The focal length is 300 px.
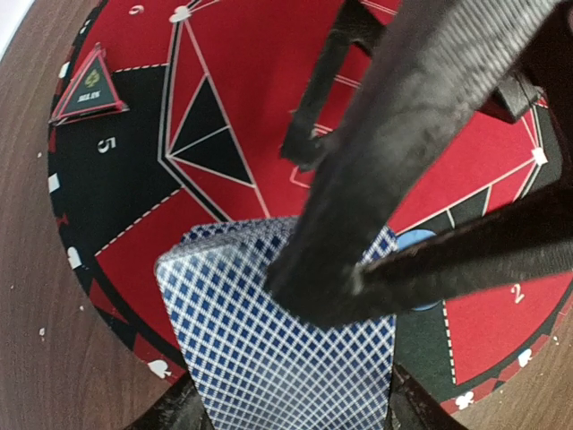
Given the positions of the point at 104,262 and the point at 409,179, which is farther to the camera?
the point at 104,262

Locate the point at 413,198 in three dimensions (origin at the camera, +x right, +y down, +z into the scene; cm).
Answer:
(7.1, -1.5, 17.2)

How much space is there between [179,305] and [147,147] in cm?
14.0

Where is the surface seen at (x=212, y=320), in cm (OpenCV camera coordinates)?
(-2.0, 2.4, 7.0)

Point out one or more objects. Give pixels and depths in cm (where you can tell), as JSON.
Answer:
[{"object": "blue button", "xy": [414, 240]}, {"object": "round mat", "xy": [242, 54], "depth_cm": 17.4}]

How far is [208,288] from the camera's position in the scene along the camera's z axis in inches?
2.71

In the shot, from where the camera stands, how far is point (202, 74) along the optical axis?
173 mm

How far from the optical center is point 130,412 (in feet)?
0.55

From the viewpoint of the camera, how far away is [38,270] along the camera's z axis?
0.561 ft

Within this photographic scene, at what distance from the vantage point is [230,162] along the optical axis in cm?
17.2

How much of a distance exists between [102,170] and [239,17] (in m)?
0.14

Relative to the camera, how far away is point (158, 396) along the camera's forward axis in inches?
6.67

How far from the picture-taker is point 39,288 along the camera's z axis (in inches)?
6.72

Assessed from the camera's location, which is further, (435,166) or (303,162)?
(435,166)

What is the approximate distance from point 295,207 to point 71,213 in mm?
156

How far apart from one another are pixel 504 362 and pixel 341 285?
0.21 meters

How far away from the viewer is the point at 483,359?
0.17 meters

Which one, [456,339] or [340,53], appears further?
[456,339]
